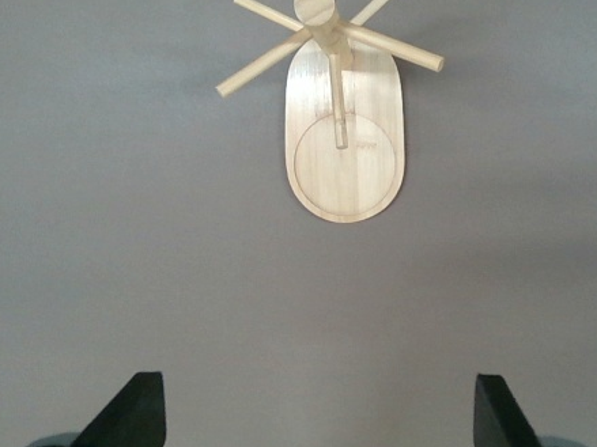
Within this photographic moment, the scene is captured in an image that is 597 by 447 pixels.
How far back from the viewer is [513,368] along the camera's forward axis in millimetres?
634

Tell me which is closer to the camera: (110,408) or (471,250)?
(110,408)

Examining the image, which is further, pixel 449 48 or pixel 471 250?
pixel 471 250

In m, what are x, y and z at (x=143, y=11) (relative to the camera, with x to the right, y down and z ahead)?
(-0.177, -0.244, 0.616)

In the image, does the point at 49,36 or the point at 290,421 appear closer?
the point at 49,36

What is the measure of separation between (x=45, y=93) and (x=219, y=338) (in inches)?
14.25

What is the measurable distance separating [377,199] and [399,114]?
0.327 ft

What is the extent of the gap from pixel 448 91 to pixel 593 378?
0.397 m

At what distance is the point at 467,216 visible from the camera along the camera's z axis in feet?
1.991

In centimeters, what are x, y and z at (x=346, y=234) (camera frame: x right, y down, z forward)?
(5.8, 1.3, 63.1)

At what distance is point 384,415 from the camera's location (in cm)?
66.8

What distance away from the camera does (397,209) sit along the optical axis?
617mm

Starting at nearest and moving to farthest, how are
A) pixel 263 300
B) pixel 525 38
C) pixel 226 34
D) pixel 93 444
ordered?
pixel 93 444 < pixel 525 38 < pixel 226 34 < pixel 263 300

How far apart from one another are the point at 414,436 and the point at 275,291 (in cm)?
25.8

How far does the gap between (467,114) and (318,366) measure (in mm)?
356

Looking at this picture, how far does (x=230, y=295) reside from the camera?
0.666 metres

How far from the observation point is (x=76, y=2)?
0.624 metres

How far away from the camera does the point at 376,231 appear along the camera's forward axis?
0.625 m

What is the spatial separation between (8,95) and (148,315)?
312 millimetres

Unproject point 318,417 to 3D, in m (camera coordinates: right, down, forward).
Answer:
(0.027, 0.248, 0.680)

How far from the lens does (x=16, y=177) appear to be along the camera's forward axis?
2.212 ft

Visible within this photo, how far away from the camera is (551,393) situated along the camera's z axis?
63.3cm

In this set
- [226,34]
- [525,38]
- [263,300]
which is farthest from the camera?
[263,300]
